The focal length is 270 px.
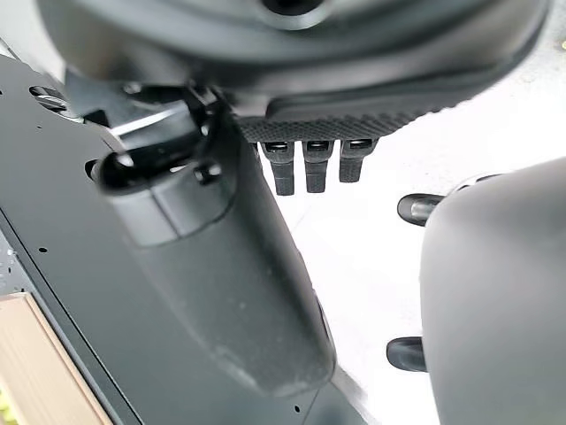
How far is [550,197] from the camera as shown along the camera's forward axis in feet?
0.569

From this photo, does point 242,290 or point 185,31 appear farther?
point 242,290

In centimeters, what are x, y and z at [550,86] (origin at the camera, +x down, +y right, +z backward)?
(-23.8, 48.3, -45.8)

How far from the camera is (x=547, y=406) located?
138mm

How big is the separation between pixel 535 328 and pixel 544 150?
1.611 feet

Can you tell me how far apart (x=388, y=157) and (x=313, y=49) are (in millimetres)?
582

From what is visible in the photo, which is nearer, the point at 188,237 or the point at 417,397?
the point at 188,237

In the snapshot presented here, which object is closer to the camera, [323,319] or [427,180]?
[323,319]

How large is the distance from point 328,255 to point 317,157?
51.2cm

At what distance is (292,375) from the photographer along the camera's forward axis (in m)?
0.079

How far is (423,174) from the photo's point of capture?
544mm

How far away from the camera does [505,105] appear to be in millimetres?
487

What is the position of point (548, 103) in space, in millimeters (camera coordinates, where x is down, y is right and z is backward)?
(-208, 480, -460)

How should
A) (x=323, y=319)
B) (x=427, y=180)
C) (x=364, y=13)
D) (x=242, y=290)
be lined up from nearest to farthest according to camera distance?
1. (x=364, y=13)
2. (x=242, y=290)
3. (x=323, y=319)
4. (x=427, y=180)

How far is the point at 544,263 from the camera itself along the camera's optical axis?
15.8 centimetres

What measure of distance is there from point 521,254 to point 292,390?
0.181 metres

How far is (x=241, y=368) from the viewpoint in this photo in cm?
7.2

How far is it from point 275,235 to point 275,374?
0.041 meters

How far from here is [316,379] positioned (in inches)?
3.32

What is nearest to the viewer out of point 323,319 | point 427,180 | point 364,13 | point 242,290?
point 364,13

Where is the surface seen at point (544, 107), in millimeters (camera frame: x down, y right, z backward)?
(-201, 474, -463)

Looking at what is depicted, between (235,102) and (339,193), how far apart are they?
576 mm

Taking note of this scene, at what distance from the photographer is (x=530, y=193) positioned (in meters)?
0.187
